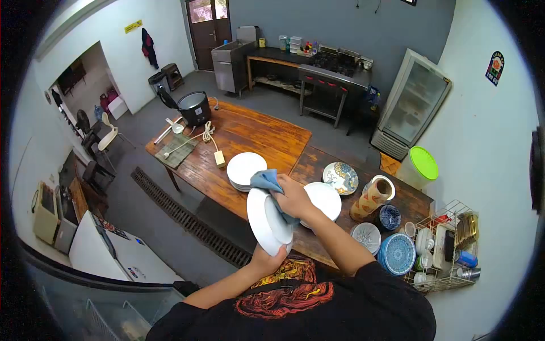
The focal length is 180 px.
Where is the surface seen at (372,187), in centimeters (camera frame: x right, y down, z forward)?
(41.6, 7.7, 68.8)

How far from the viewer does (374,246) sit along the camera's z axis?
751mm

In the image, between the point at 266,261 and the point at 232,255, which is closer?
the point at 266,261

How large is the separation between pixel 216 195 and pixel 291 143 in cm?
62.9

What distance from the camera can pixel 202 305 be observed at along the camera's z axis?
31.9cm

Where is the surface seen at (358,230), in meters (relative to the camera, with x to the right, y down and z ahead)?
(0.425, 0.319, 0.806)

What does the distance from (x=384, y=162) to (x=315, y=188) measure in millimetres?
809

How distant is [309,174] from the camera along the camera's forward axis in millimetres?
1066

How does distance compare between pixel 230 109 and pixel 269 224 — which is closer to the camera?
pixel 269 224

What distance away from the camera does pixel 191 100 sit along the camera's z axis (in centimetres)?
121.2

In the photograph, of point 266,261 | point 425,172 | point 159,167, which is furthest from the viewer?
point 159,167

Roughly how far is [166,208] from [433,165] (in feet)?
8.599

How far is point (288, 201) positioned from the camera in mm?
448

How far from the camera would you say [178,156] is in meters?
1.102

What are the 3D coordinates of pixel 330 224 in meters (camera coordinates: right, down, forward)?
(0.133, 0.139, 0.413)

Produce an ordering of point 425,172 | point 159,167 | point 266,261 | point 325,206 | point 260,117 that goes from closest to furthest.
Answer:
point 266,261 < point 325,206 < point 425,172 < point 260,117 < point 159,167

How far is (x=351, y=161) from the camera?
3.850ft

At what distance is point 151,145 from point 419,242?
2.118 metres

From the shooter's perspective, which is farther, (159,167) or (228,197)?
(159,167)

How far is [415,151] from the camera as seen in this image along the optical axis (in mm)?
1007

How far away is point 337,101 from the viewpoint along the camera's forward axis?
7.062 ft

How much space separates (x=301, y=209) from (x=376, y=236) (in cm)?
62.8

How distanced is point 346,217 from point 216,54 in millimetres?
2579
